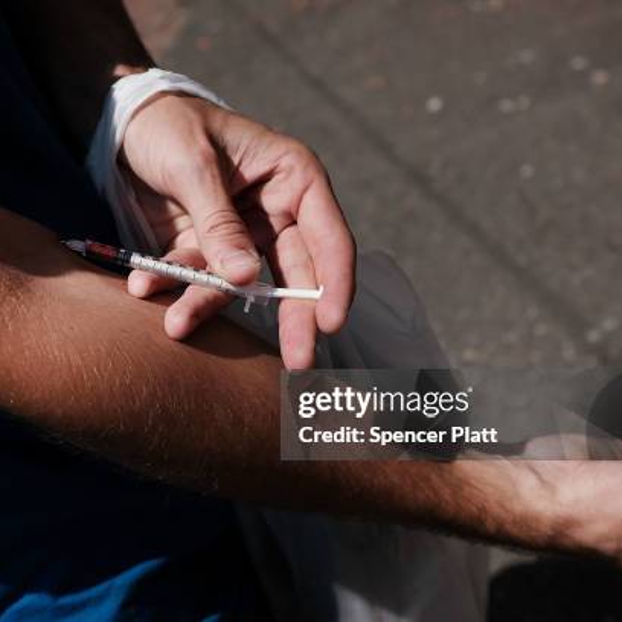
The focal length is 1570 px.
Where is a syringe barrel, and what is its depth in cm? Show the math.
Pixel: (180, 272)
Endpoints: (130, 258), (234, 287)
Size in the image = sqrt((234 - 130)^2 + (287 - 258)^2) = 108 px
Physical size: about 5.3 cm
Depth = focal length * physical size / size in the image = 1570 * 5.3 / 108 = 77.0 cm
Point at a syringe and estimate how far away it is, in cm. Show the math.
Pixel: (189, 273)
Endpoints: (64, 243), (317, 298)
Size in the image = sqrt((317 - 64)^2 + (298 - 243)^2) = 259 px
Physical size: about 13.0 cm
Depth = focal length * physical size / size in the image = 1570 * 13.0 / 259 = 78.8 cm
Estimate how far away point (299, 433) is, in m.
0.75
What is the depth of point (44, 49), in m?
0.88
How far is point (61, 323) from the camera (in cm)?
69.7
